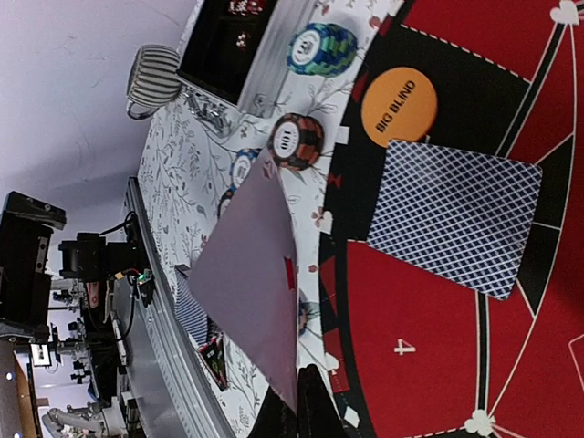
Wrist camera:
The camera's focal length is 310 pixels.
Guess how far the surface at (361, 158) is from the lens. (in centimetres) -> 18.2 cm
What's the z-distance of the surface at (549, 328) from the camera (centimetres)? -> 9.8 cm
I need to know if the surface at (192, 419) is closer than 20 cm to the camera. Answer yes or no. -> no
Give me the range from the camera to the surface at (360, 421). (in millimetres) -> 171 mm
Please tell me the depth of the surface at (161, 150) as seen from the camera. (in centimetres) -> 48.5 cm
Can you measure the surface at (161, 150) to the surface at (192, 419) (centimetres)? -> 43.1 cm
